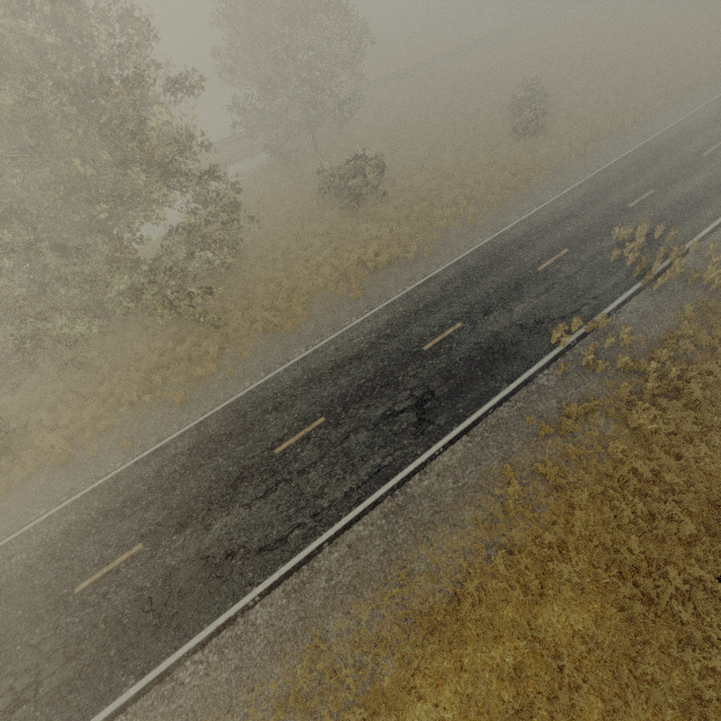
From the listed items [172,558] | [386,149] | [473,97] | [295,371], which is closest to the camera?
[172,558]

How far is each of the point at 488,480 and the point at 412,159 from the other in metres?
25.6

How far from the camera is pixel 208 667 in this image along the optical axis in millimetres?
9969

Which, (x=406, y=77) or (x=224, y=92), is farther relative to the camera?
(x=224, y=92)

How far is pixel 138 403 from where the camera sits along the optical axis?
16.7m

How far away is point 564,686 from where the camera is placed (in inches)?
333

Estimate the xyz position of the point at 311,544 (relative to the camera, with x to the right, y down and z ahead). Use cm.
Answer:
(-155, 583, 1141)

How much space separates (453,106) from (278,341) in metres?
30.7

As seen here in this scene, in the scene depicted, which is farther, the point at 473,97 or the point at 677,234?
the point at 473,97

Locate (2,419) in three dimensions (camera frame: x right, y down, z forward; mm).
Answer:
(-16340, 2702, 16469)

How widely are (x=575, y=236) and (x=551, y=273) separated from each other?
3.38 meters

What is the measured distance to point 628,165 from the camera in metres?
22.4

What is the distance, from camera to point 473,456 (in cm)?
1252

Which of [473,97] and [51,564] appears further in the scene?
[473,97]

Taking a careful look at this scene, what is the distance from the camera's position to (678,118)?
25391 mm

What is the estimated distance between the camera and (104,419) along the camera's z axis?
1580cm

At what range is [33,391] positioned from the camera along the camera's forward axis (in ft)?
61.1

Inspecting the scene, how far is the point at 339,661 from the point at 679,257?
2016cm

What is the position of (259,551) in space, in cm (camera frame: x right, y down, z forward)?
(-321, 608, 1148)

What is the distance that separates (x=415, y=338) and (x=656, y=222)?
562 inches

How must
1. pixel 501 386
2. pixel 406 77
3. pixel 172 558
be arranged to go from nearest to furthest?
pixel 172 558
pixel 501 386
pixel 406 77
